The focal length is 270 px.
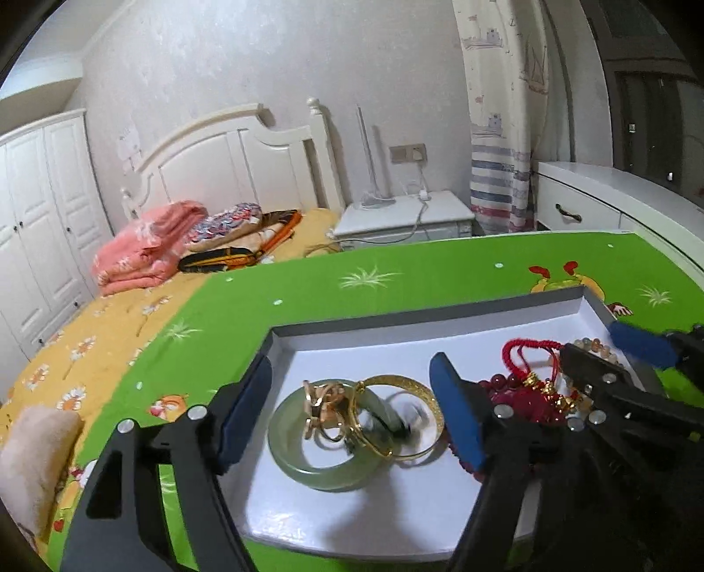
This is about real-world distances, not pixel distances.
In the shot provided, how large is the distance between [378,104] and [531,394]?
1287 mm

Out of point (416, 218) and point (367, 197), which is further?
point (367, 197)

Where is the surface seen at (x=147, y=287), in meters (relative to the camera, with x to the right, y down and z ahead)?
(-0.977, -0.007, 1.037)

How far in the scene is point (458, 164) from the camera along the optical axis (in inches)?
44.87

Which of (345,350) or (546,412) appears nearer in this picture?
(546,412)

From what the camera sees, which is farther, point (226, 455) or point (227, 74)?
point (227, 74)

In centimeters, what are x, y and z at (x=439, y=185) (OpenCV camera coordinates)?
(42.9, -50.5, 121.1)

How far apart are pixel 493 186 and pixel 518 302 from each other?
85.6cm

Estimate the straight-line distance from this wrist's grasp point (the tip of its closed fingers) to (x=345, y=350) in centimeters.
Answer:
9.6

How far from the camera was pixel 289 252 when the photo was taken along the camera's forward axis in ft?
3.133

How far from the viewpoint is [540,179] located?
636 millimetres

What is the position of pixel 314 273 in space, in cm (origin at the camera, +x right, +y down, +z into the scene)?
(-5.1, -2.3, 37.3)

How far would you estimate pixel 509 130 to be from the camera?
2.360ft

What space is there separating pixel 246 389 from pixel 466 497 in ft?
0.423

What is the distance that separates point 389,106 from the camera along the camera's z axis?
1035mm

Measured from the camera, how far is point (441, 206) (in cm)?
100.9

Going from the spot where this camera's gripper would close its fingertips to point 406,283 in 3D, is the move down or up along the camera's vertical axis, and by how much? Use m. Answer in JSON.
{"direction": "up", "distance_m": 0.042}

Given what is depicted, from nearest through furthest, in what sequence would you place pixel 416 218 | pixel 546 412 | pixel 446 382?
pixel 446 382 → pixel 546 412 → pixel 416 218

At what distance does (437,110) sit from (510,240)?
1.030 m

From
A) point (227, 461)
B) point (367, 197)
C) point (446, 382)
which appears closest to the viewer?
point (227, 461)

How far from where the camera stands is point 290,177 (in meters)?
1.242

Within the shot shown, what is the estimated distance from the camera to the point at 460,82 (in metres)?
0.914

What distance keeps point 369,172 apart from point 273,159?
481mm

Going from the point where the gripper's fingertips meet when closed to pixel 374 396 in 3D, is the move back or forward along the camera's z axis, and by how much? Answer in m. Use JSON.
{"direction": "forward", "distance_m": 0.030}

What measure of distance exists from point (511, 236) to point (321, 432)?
0.362 metres

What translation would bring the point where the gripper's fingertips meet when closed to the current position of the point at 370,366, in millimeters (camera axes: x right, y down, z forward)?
(15, 26, 76)

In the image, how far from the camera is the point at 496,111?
71.4cm
